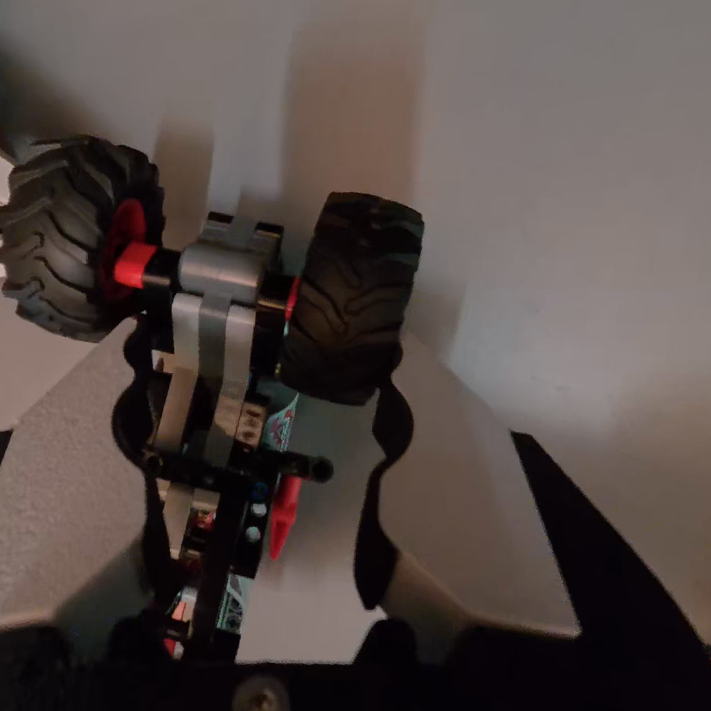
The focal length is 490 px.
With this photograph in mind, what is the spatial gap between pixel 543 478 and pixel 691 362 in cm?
12.7

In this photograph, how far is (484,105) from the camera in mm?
189

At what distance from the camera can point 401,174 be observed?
0.642 ft

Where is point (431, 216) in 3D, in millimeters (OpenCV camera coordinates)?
(26, -53, 195)

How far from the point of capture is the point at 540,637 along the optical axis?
65mm

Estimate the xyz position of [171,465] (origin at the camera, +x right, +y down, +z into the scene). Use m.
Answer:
(-0.054, 0.032, 0.132)

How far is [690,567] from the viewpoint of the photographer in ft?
0.63

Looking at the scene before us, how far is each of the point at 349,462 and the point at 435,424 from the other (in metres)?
0.12

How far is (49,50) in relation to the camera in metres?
0.21

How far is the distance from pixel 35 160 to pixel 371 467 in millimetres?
161

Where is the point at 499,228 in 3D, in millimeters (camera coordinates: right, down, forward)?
(49, -46, 193)

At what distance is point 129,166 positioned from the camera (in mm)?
123

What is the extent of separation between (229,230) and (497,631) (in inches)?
4.72

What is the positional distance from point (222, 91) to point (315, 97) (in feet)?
0.14

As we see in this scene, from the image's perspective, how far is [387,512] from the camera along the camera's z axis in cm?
7.7

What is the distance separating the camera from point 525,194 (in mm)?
190

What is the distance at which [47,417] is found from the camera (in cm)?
8.5
